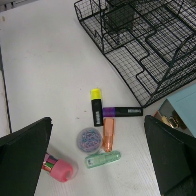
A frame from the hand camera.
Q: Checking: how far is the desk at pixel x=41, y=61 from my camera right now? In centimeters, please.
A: Its depth is about 52.8 centimeters.
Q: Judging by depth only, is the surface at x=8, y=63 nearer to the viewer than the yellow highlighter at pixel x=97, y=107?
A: No
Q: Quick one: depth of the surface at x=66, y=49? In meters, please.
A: 0.538 meters from the camera.
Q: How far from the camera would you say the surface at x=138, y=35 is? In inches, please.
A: The camera is 20.8 inches from the surface at x=138, y=35.
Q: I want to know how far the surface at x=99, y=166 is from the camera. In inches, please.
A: Its depth is about 15.0 inches.
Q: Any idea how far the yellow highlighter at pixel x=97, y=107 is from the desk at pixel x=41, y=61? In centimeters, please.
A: Around 25.1 centimeters.
